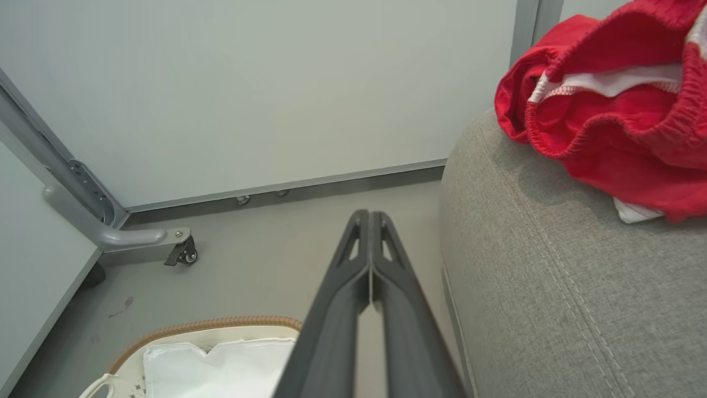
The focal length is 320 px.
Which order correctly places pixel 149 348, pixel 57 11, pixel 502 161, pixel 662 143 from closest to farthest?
1. pixel 662 143
2. pixel 502 161
3. pixel 149 348
4. pixel 57 11

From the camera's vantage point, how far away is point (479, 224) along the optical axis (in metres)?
0.296

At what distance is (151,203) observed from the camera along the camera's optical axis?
79.9cm

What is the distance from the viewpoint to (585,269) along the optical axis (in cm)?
19.8

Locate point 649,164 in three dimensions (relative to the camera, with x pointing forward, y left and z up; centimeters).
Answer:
(18.3, -18.2, 2.1)

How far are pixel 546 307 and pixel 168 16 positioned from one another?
66.3cm

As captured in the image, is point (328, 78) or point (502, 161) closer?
point (502, 161)

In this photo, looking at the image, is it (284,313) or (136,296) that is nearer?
(284,313)

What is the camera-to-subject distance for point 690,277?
0.165m

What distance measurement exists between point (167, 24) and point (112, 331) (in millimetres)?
607

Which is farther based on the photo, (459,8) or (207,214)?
(207,214)

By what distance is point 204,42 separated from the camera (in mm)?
548

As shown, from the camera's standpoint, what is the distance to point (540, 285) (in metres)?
0.216

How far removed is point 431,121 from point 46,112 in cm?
79.8

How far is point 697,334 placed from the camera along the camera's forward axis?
0.487ft

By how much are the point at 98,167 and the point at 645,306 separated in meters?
0.946

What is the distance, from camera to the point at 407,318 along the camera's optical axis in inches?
2.63

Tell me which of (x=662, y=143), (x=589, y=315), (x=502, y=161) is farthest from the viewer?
(x=502, y=161)

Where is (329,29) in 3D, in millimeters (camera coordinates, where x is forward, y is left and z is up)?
(539, 41, 296)

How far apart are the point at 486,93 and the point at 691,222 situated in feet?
1.619

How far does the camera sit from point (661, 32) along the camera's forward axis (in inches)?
6.82

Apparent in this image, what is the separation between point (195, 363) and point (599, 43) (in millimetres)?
575

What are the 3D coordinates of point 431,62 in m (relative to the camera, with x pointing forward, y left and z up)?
(0.578, -0.146, 0.256)
